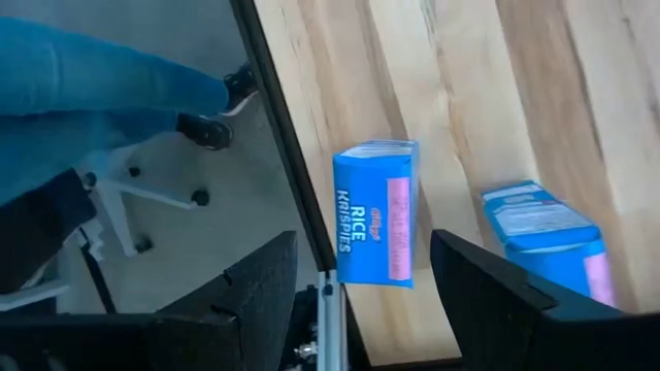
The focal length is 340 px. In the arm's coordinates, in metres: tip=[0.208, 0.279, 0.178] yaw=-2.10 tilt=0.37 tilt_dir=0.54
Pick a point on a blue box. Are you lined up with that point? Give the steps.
Blue box: at (376, 165)
Spot straight below the gripper: (397, 202)
Error right in the picture ≈ -0.011 m
Error up in the picture ≈ 0.018 m
Picture right, in the arm's axes = (cos(yaw), sin(yaw)) = (cos(-2.10), sin(-2.10)) = (-0.505, -0.863)
Picture up, in the arm's axes = (-sin(yaw), cos(yaw)) = (0.863, -0.505)
Move = error right * picture right + error up * picture up = -0.011 * (-0.505, -0.863) + 0.018 * (0.863, -0.505) = (0.021, 0.000) m
New position = tip + move = (0.208, 0.279) + (0.021, 0.000) = (0.229, 0.279) m
Distance to move = sqrt(0.021^2 + 0.000^2) = 0.021 m
Lined up (within 0.02 m)? 0.021 >= 0.02, so no
